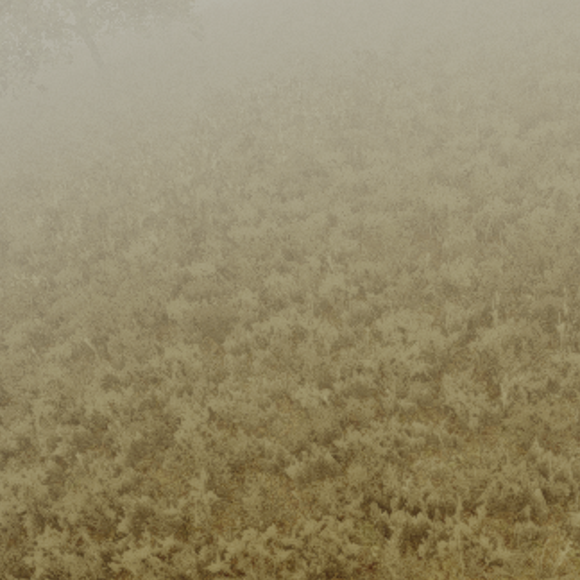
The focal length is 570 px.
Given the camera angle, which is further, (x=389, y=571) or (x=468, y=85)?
(x=468, y=85)

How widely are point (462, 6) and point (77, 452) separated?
18991 mm

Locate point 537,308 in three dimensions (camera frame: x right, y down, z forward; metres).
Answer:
(2.76, 0.26, 6.56)

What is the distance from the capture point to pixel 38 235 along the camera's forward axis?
37.3 ft

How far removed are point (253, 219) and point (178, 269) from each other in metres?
1.56

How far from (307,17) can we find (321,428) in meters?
22.1

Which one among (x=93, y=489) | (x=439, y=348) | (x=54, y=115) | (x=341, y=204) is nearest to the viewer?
(x=93, y=489)

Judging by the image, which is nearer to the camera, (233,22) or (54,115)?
(54,115)

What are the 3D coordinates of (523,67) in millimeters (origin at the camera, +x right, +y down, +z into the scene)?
(5086, -4677, 13921)

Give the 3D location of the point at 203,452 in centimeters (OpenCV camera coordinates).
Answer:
(-87, 162, 548)

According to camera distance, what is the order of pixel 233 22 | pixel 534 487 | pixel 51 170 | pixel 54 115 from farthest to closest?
1. pixel 233 22
2. pixel 54 115
3. pixel 51 170
4. pixel 534 487

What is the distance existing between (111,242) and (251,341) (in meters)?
4.14

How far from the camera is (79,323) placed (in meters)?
8.30

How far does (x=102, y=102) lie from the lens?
21.1 meters

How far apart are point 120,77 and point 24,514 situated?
21280mm

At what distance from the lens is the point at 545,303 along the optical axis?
6.52m

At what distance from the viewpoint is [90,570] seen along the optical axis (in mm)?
4817

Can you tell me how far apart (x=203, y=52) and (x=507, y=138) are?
16333mm

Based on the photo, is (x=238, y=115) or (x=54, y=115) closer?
(x=238, y=115)

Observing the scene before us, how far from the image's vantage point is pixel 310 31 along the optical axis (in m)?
22.0

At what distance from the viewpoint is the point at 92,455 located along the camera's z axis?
650 cm

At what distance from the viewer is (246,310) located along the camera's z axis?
8.05 m

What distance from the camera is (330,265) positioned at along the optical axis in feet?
28.3
